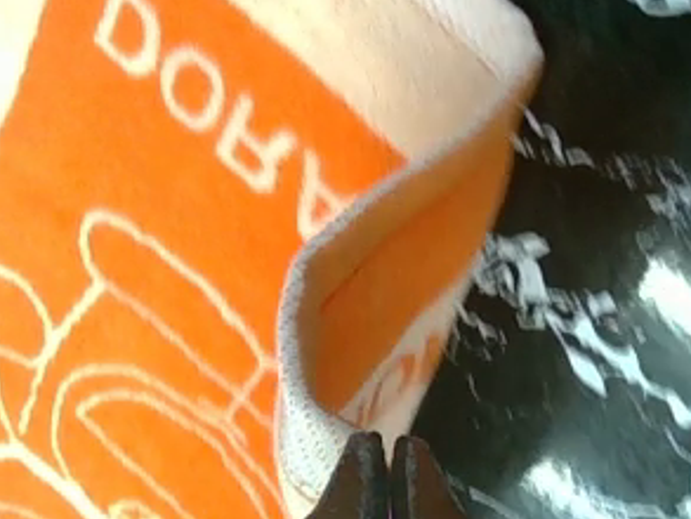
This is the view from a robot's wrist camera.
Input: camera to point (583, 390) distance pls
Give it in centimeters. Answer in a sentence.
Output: The picture puts point (583, 390) at a depth of 27.6 cm.
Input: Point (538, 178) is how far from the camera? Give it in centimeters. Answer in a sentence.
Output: In this image, the depth of point (538, 178) is roughly 25.6 cm.
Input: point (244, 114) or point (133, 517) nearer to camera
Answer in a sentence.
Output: Of point (244, 114) and point (133, 517), the lower depth value goes to point (244, 114).
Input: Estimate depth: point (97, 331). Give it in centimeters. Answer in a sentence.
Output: Point (97, 331) lies at roughly 36.7 cm from the camera.
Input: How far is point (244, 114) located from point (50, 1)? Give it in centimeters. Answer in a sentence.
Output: A straight line from point (244, 114) to point (50, 1) would be 7.7 cm long.
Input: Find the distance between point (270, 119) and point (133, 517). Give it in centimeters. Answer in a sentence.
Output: The real-world distance between point (270, 119) and point (133, 517) is approximately 21.0 cm.
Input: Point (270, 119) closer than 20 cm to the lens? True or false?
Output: False
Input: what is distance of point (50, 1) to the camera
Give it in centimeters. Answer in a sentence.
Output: The picture puts point (50, 1) at a depth of 31.1 cm.
